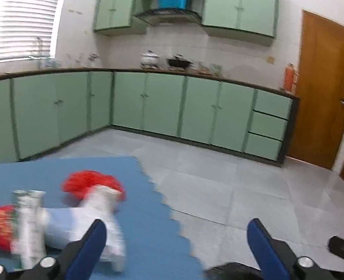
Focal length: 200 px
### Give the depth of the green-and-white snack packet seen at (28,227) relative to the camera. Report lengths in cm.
16.6 cm

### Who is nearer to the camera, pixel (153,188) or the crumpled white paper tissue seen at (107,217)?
the crumpled white paper tissue seen at (107,217)

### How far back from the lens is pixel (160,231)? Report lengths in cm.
25.8 cm

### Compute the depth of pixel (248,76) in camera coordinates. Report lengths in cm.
231.1 cm

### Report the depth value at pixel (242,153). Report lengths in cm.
203.7 cm

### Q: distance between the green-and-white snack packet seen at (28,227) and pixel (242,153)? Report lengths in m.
2.078 m

